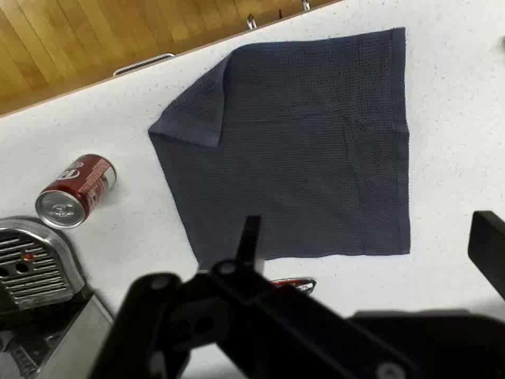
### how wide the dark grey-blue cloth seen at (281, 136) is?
Approx. 34.4 centimetres.

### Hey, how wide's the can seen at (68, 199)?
Approx. 5.6 centimetres.

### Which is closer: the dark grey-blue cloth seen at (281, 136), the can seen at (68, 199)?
The can.

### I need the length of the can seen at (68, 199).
Approx. 10.9 centimetres.

